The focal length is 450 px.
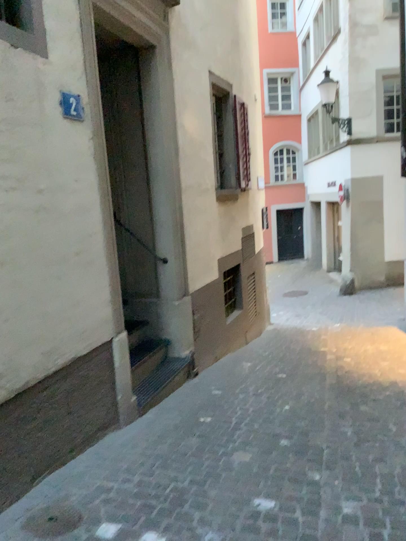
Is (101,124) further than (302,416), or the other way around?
(302,416)

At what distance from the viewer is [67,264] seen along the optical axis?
2785 mm

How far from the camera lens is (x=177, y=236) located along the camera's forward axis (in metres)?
4.46

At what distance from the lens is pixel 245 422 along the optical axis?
3.47 metres

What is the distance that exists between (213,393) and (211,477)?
1.54 metres

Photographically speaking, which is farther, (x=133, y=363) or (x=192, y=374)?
(x=192, y=374)

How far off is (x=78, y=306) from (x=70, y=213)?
595 mm

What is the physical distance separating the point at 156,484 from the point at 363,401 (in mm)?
2283

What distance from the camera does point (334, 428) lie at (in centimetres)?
340

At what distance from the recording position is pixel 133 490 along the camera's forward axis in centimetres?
245

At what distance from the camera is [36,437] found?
2.49 metres

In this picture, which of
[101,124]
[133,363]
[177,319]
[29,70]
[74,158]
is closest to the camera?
[29,70]

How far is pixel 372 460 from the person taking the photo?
2.86 m

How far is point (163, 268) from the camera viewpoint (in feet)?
14.6

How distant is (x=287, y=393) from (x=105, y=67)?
3557 mm

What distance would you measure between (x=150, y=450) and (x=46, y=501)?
0.76m

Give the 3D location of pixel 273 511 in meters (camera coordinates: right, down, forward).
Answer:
(0.36, 1.26, 2.29)

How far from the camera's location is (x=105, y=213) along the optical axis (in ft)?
10.6

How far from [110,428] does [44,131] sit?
204cm

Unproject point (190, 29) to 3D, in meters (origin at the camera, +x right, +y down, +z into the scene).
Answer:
(-0.13, -2.51, 4.78)

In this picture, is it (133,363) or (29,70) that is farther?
(133,363)

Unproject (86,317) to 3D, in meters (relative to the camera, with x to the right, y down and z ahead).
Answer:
(-0.76, 0.35, 2.97)

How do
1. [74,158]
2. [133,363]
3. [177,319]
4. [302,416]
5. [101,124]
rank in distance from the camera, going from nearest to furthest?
[74,158], [101,124], [302,416], [133,363], [177,319]
